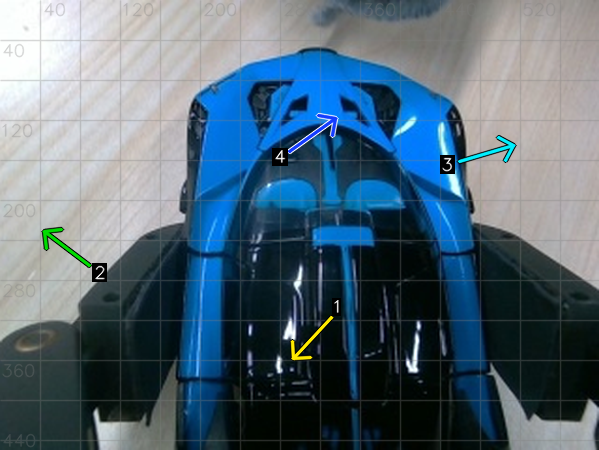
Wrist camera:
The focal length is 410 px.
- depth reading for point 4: 0.08 meters
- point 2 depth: 0.11 meters
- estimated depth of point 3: 0.13 meters
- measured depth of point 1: 0.07 meters
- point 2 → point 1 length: 0.08 meters
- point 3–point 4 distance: 0.08 meters
